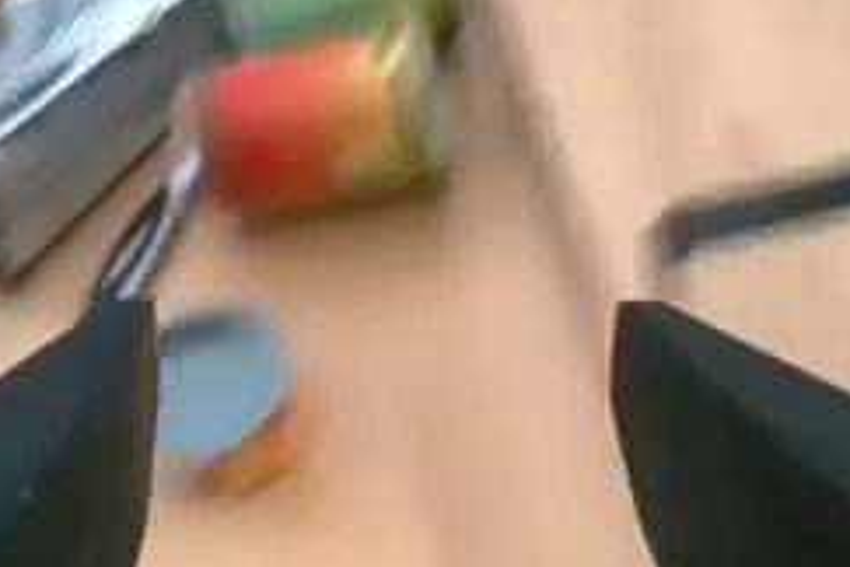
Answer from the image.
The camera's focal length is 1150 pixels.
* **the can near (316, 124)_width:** 6.8 centimeters.
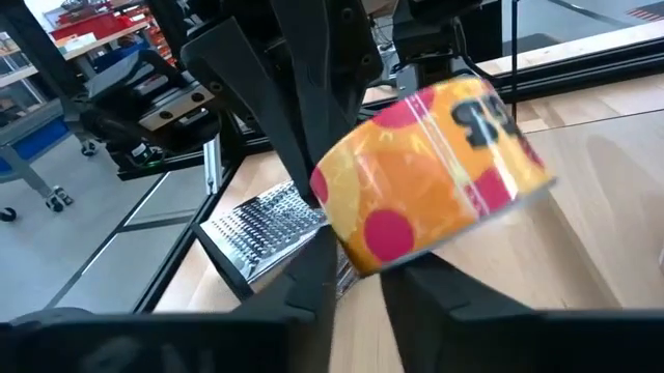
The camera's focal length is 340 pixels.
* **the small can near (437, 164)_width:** 3.2 centimeters.
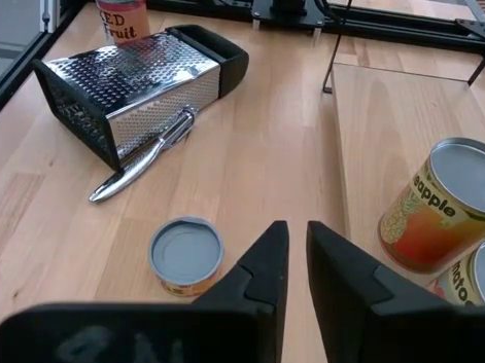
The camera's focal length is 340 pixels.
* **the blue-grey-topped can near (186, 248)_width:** 6.3 centimeters.
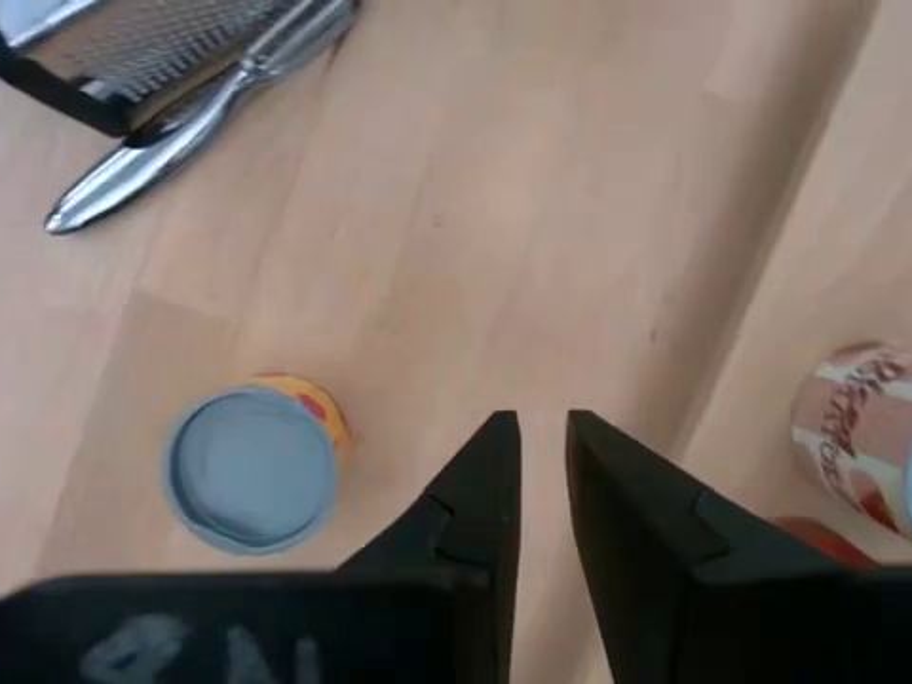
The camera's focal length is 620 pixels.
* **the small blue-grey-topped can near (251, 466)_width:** 6.3 centimeters.
